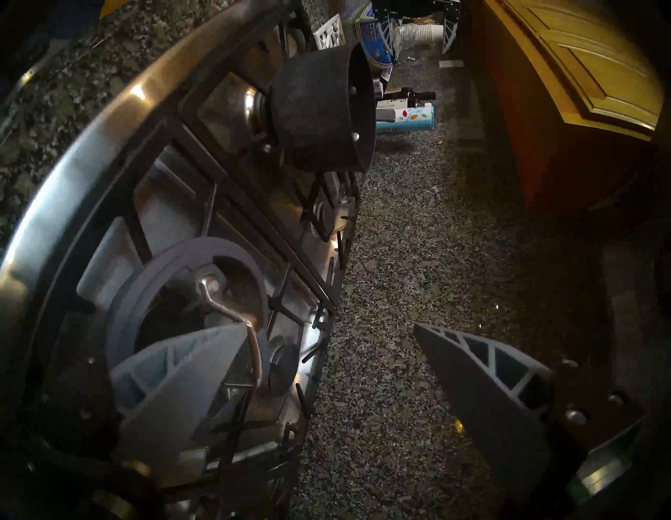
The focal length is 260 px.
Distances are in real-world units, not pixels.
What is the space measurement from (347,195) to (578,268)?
1.865 feet

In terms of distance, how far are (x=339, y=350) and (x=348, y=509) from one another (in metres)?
0.324

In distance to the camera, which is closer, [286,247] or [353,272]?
[286,247]

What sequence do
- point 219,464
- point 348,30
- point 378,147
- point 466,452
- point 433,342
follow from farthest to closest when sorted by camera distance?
1. point 378,147
2. point 348,30
3. point 466,452
4. point 219,464
5. point 433,342

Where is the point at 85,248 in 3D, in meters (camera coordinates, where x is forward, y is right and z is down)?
(0.126, -0.143, -0.006)

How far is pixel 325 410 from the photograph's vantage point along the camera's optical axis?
52.3 centimetres

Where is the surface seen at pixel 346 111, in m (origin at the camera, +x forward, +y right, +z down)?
(0.240, 0.015, -0.144)

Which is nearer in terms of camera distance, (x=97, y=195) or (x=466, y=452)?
(x=97, y=195)

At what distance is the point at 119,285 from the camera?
0.495 ft

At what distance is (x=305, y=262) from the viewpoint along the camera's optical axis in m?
0.399

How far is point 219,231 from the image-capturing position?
0.775ft

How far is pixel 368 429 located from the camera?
0.483m

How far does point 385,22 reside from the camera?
357mm

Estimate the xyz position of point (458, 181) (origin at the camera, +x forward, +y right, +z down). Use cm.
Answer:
(70.9, 36.8, -22.2)

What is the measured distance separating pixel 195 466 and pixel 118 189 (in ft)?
0.859

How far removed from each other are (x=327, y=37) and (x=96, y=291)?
0.553 m

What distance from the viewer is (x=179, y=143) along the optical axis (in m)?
0.177

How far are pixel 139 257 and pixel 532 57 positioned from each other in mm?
877

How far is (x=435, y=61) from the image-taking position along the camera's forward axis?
3.478 feet

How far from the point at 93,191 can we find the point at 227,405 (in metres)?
0.238

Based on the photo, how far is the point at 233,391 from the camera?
268 mm

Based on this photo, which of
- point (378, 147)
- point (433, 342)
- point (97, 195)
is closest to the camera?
point (433, 342)
